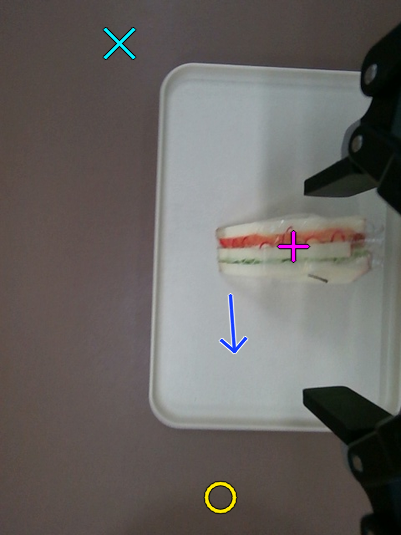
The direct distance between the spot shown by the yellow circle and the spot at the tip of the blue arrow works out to 16.0 centimetres.
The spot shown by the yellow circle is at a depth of 34.7 centimetres.
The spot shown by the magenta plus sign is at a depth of 30.4 centimetres.
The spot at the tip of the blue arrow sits 34.3 centimetres from the camera.
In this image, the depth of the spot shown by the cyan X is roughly 34.0 centimetres.
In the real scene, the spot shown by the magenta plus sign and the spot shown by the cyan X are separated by 28.0 centimetres, point to point.
